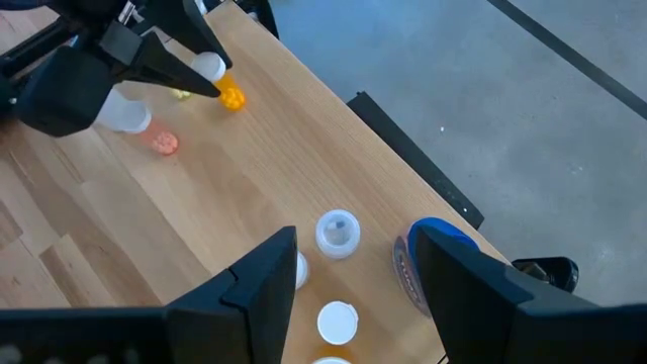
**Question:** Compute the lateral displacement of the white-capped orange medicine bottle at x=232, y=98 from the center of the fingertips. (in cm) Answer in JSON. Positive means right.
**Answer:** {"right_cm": -10.6}

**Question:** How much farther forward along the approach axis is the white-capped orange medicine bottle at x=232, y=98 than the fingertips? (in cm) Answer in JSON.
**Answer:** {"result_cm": 23.0}

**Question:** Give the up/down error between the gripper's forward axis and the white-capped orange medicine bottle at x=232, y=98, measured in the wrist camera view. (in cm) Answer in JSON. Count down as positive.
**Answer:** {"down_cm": -2.1}

